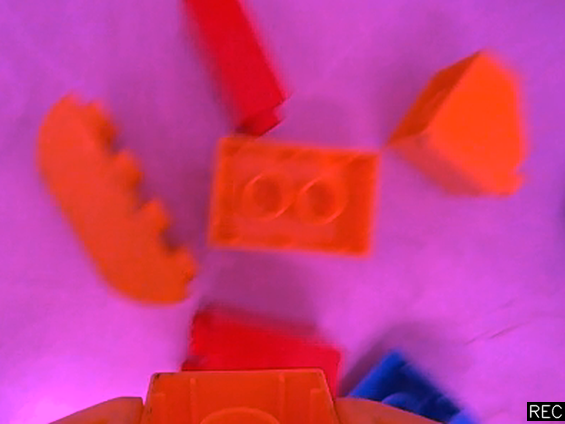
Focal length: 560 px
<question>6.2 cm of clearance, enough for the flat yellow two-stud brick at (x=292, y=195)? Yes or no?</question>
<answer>Yes</answer>
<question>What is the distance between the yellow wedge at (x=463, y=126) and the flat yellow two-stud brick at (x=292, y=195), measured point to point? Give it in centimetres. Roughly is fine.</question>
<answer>5 cm</answer>
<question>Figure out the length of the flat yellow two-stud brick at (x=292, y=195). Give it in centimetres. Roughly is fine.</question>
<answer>5 cm</answer>
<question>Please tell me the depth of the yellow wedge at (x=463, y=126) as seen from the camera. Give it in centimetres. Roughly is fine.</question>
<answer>16 cm</answer>
